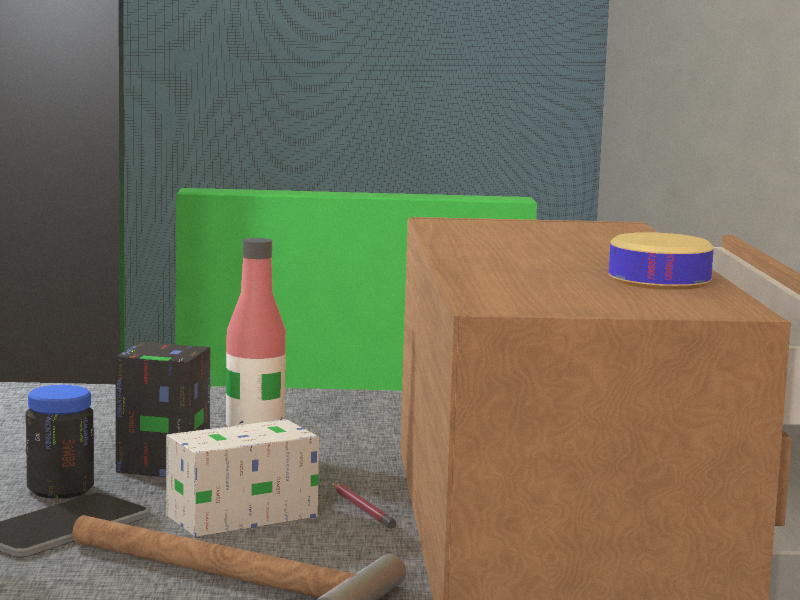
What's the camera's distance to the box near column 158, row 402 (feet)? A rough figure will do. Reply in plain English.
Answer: The range from the camera to the box near column 158, row 402 is 5 feet.
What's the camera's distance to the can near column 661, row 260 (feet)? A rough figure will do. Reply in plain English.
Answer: The range from the camera to the can near column 661, row 260 is 4 feet.
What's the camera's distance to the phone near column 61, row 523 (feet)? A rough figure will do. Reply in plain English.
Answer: The range from the camera to the phone near column 61, row 523 is 5 feet.
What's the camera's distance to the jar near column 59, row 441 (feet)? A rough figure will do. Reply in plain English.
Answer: The range from the camera to the jar near column 59, row 441 is 5 feet.
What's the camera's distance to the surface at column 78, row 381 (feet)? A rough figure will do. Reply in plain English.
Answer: The range from the camera to the surface at column 78, row 381 is 9 feet.
